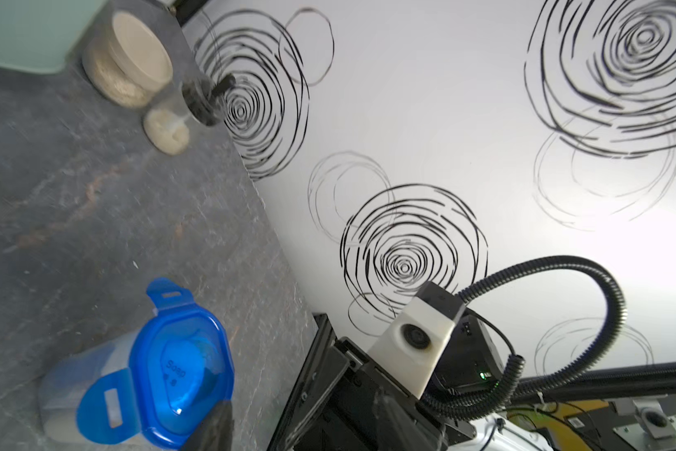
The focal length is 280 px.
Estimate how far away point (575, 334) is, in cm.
57.3
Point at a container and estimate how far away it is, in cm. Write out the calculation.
Pixel: (125, 58)
Opposite edges: (97, 89), (154, 34)
Apparent size = √((154 − 97)² + (89 − 34)²) = 79 px
Real size ≈ 9.9 cm
Distance = focal length × real size / apparent size = 280 × 9.9 / 79 = 35.1 cm
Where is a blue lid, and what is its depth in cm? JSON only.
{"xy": [180, 356], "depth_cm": 18.4}
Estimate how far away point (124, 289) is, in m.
0.313
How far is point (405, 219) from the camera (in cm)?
60.1
